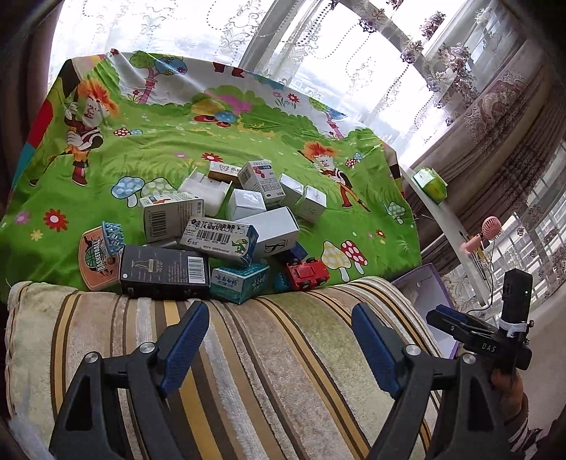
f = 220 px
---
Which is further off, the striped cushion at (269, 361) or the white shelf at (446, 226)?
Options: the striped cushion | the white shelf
the white shelf

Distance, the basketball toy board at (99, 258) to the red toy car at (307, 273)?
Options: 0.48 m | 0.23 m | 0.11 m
0.23 m

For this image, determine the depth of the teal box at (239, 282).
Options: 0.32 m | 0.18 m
0.18 m

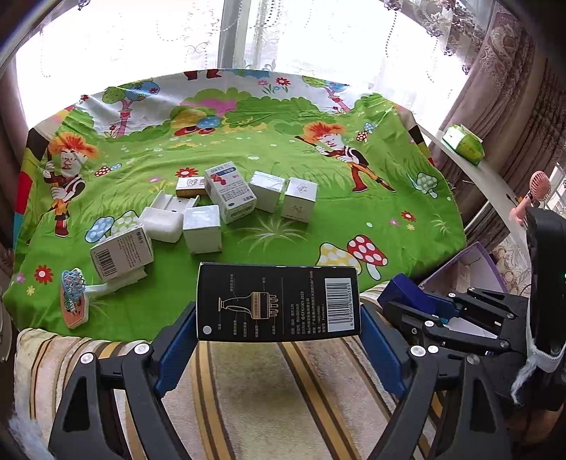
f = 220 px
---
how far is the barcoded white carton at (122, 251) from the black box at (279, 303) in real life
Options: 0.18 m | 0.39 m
0.18 m

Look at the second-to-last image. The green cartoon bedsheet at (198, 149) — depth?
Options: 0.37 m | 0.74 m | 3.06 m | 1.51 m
0.37 m

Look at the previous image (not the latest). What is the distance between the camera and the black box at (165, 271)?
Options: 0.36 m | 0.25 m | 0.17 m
0.17 m

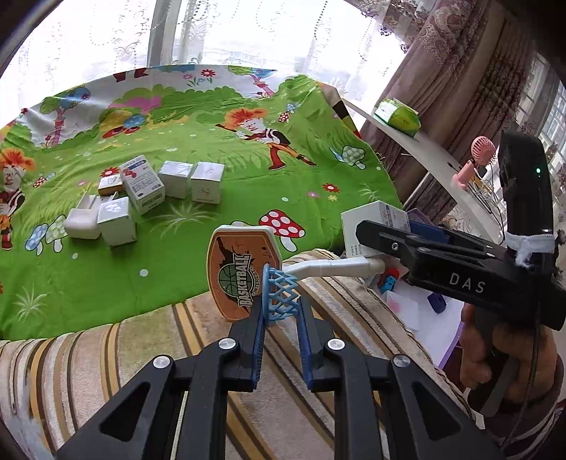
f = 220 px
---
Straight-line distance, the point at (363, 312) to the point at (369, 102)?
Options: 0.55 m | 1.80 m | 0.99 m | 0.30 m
0.99 m

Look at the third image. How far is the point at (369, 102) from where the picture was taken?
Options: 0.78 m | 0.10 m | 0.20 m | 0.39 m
0.78 m

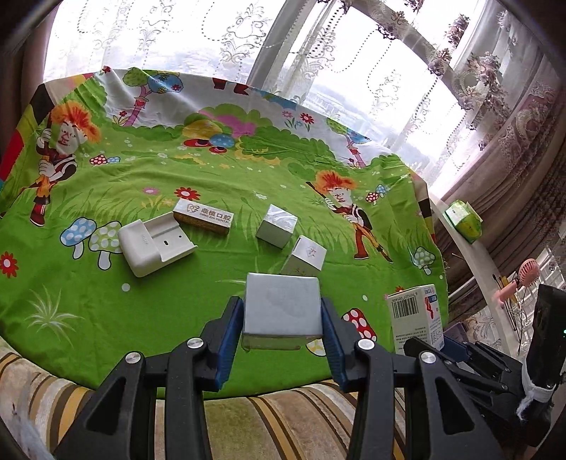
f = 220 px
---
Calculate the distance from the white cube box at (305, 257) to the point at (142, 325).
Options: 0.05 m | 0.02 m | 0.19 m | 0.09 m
0.19 m

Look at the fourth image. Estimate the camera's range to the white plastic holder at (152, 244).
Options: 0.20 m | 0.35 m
0.20 m

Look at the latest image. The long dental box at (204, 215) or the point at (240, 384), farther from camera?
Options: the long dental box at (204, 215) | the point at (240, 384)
the long dental box at (204, 215)

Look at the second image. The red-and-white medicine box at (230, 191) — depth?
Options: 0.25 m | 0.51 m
0.25 m

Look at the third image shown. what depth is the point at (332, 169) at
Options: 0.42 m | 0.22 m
0.42 m

